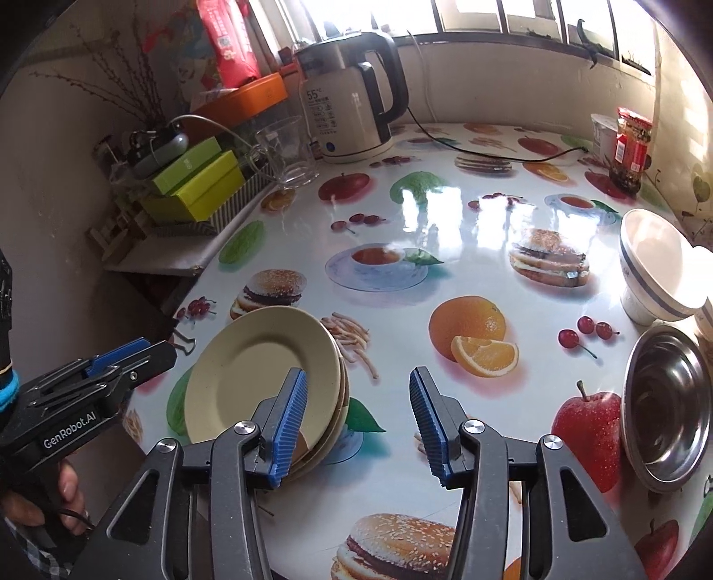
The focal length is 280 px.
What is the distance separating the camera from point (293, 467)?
0.153m

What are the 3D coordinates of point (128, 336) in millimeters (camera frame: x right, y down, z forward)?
(-879, 131, 782)

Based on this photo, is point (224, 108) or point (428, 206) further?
point (224, 108)

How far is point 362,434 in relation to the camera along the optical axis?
0.182 meters

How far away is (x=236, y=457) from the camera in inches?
2.44

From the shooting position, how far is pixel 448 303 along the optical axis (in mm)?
228

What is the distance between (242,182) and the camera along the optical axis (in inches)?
19.54

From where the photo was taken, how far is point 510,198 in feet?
0.952

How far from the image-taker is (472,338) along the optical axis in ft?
0.665

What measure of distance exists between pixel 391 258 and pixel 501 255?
113 mm

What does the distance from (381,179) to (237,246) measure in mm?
239

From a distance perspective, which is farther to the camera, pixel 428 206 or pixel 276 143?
pixel 276 143

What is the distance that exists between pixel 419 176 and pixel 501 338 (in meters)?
0.274

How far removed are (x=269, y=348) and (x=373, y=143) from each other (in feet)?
1.322

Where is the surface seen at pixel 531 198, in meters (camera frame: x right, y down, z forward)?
(0.227, -0.134, 0.282)

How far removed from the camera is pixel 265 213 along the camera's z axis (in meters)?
0.413

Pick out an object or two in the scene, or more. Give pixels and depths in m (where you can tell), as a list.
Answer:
- glass mug (285, 152)
- plates (263, 379): 0.208 m
- steel bowl (664, 406)
- white bowl (655, 272)

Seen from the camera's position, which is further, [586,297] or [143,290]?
[143,290]
